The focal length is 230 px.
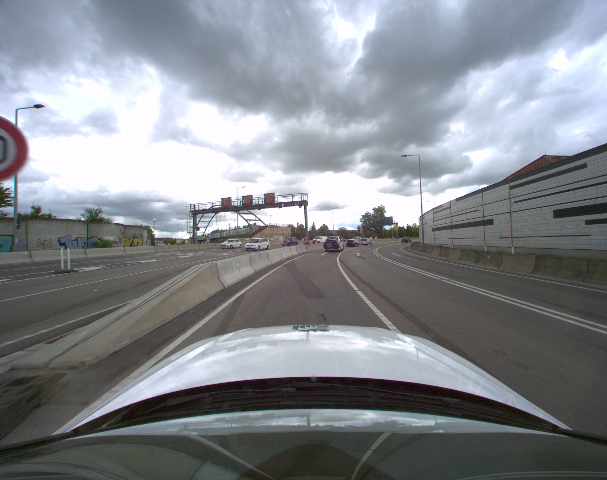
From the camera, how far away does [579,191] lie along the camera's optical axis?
9.59m

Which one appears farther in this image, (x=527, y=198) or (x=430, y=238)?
(x=430, y=238)

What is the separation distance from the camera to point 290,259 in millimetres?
17445

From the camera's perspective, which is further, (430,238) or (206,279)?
(430,238)

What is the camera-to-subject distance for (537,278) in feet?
29.4

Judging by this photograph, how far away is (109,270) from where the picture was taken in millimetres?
12377

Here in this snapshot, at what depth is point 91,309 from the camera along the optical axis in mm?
5329

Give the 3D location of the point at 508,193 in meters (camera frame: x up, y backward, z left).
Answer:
(2.60, -13.42, -11.88)

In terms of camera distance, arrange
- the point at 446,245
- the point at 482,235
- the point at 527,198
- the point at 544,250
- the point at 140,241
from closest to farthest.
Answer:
the point at 544,250
the point at 527,198
the point at 482,235
the point at 446,245
the point at 140,241

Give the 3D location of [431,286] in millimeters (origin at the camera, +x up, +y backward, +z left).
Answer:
(-1558, -7555, -4103)

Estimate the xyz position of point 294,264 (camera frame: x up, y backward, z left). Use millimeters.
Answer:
(-1600, -14453, 827)

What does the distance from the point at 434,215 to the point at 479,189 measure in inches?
366

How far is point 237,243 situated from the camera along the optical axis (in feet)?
121

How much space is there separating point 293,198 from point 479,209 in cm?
2029

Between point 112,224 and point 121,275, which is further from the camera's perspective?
point 112,224

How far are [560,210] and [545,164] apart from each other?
2.34 metres

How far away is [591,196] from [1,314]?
18904mm

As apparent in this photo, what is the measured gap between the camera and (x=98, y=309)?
530 cm

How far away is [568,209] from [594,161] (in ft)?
6.75

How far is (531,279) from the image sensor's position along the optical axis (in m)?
8.61

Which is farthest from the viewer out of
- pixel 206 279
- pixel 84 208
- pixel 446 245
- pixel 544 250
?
pixel 84 208

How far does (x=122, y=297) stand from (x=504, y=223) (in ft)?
62.2

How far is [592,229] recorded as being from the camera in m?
9.13
